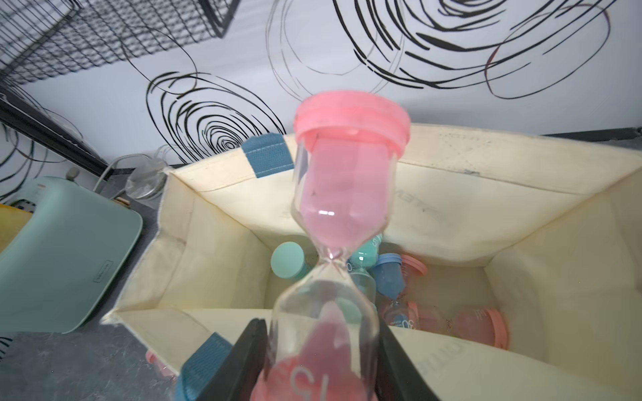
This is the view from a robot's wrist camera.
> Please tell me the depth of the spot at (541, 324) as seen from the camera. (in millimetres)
I'd estimate 205 mm.
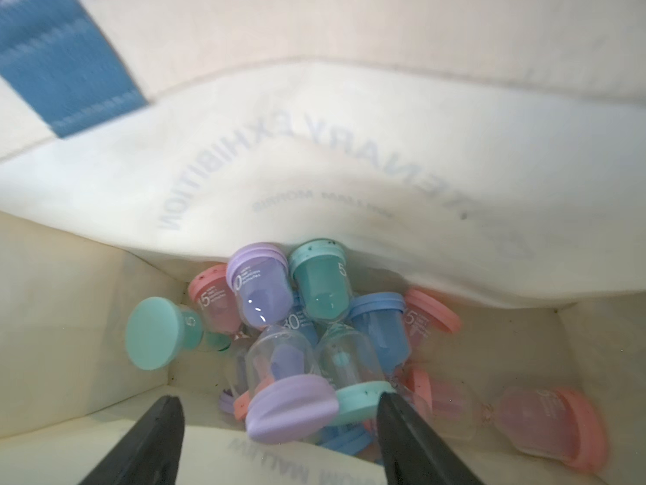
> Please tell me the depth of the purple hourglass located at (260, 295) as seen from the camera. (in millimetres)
I'd estimate 172 mm.
